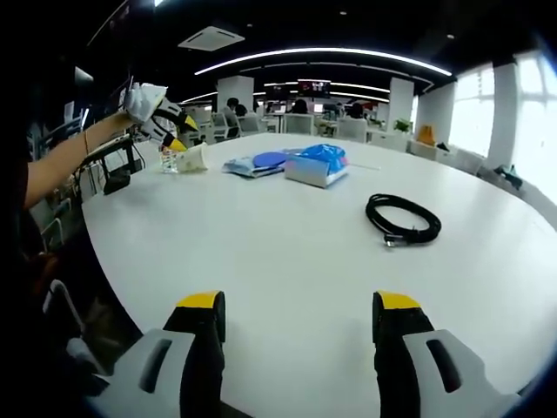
Q: Between the point at column 336, row 131 and the point at column 284, row 85, what's the distance? Give it in centimetres. Digits only.
A: 284.4
Q: How much distance separates the camera from the point at column 284, row 85? Give it in centimetres. Digits only.
A: 457.4
Q: Distance from camera to the point at column 243, row 303: does it exceed 30 centimetres?
A: nope
Q: How far is the point at column 293, row 285 from me, looking through this camera? Give it in centimetres. Digits only.
A: 16.1
Q: Looking at this photo, would you say the point at column 332, row 221 is nearer to the camera than the point at column 237, row 182?
A: yep
